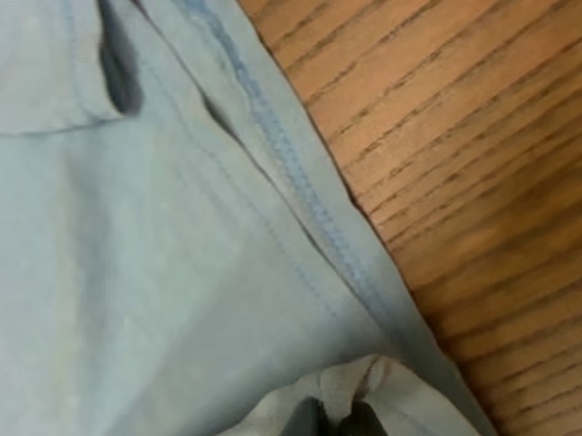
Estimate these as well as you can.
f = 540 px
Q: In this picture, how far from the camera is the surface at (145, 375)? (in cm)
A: 18.6 centimeters
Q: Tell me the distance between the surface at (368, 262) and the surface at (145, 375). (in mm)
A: 88 millimeters
